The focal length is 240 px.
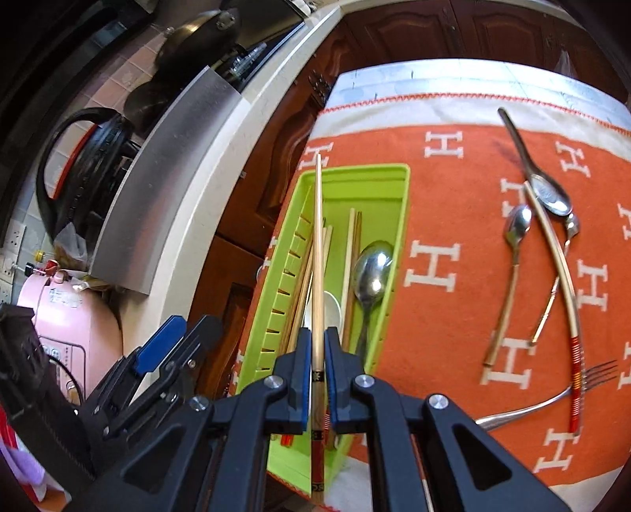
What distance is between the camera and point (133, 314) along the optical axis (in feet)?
0.912

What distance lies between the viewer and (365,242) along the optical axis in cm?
23.4

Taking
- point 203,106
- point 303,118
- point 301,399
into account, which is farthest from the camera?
point 303,118

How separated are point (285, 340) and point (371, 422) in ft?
0.610

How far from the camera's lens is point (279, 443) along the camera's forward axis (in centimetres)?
20.9

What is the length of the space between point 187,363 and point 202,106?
345mm

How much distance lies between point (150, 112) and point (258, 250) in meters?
0.674

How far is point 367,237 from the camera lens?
235mm

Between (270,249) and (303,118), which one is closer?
(270,249)

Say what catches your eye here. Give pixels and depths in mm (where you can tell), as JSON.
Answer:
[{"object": "wooden chopstick", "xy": [318, 244]}, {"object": "cloth", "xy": [446, 197], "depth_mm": 205}, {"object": "green tray", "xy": [398, 221]}, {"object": "fork", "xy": [592, 376]}, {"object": "red-banded chopstick", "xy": [563, 275]}]

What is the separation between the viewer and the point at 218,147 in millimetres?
276

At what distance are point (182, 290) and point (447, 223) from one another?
0.942 ft

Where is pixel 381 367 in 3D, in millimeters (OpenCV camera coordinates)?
(57, 83, 192)

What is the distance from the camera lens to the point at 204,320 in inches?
5.59

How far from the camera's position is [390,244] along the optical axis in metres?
0.220

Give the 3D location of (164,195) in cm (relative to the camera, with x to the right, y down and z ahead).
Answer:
(-19.5, -9.9, 25.6)

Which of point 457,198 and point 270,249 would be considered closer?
point 457,198

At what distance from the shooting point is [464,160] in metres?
0.203
